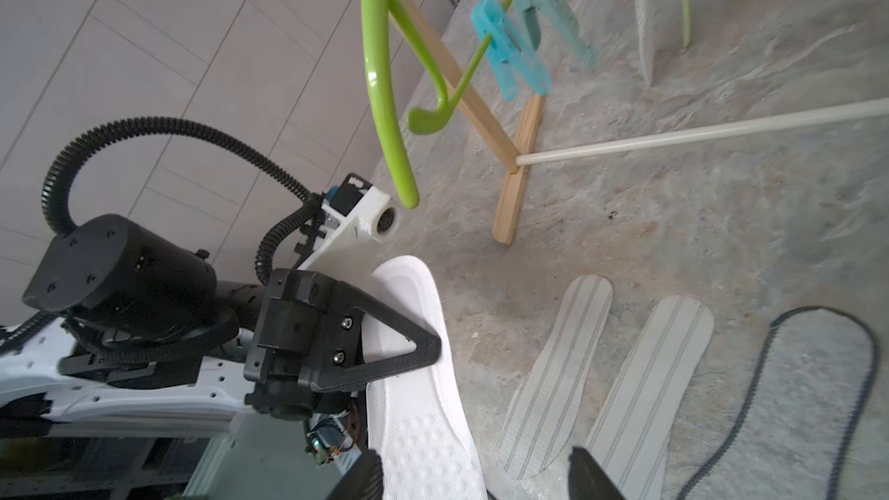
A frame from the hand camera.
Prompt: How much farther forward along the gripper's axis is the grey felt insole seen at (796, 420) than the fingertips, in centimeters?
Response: 12.7 cm

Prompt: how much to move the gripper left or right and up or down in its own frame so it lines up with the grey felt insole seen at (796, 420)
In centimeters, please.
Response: right: 24.8 cm and down: 12.9 cm

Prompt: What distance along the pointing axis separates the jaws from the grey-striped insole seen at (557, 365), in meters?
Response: 0.235 m

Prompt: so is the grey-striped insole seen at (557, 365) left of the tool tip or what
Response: no

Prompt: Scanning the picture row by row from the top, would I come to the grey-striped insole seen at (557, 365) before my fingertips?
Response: yes

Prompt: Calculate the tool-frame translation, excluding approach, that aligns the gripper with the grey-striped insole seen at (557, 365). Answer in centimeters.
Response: right: 9.5 cm and down: 17.7 cm

